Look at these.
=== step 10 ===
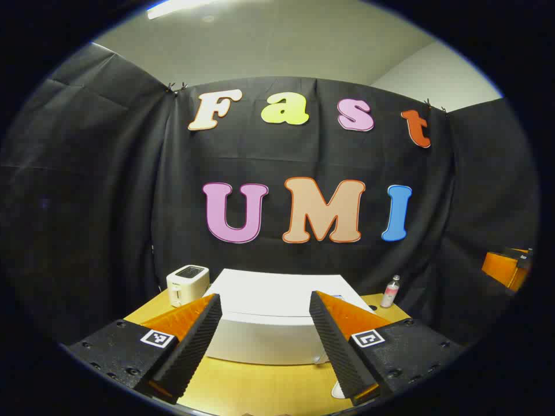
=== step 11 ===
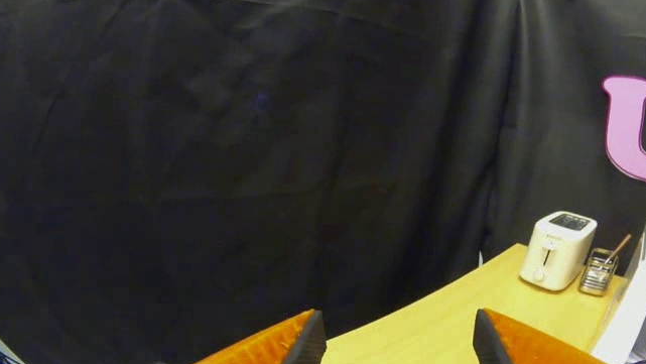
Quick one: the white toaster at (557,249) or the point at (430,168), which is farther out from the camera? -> point at (430,168)
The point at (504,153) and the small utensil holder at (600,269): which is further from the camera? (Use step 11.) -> point at (504,153)
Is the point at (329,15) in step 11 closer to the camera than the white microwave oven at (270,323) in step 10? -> No
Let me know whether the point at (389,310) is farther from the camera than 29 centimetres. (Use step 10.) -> Yes
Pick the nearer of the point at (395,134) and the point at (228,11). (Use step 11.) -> point at (228,11)
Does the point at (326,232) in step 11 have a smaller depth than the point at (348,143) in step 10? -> Yes
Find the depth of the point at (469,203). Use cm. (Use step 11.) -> 92.4
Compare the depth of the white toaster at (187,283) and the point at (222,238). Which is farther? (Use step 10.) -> point at (222,238)
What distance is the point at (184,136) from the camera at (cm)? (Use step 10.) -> 84.4
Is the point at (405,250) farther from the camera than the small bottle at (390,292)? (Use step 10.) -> Yes
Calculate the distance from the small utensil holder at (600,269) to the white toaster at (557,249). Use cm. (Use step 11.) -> 13.6
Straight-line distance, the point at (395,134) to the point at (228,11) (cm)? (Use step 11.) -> 45.8
